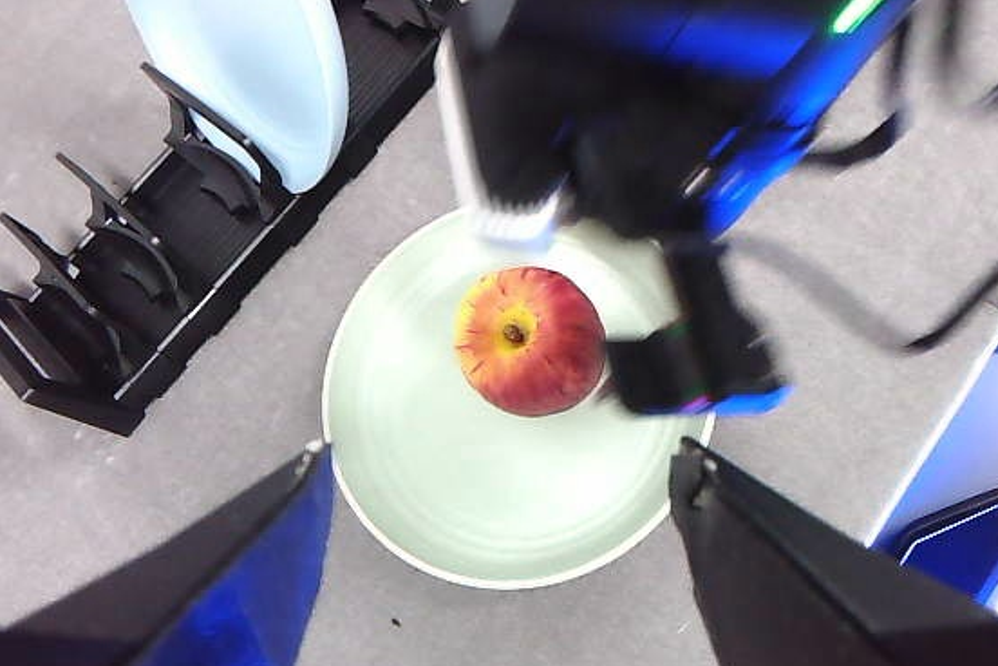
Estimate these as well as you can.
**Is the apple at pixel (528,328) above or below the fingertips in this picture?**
Above

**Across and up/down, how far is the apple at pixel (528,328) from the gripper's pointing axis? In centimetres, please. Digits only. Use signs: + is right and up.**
[1.0, -5.0]

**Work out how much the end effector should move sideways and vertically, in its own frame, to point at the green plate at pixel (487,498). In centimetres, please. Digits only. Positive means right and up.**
[-0.8, -16.3]

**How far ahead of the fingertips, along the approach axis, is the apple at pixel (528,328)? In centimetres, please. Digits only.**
18.2

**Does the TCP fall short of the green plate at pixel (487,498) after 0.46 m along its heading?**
No

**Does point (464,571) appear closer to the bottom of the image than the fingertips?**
Yes

